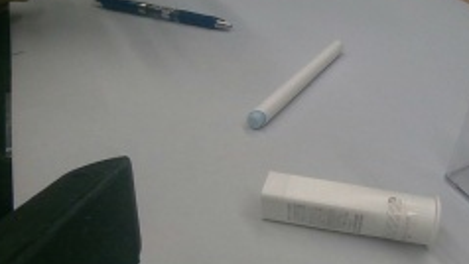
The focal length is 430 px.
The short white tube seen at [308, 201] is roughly 2.3 centimeters across.
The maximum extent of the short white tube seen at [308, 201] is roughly 8.6 centimeters.
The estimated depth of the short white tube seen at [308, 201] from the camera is 21.3 centimeters.
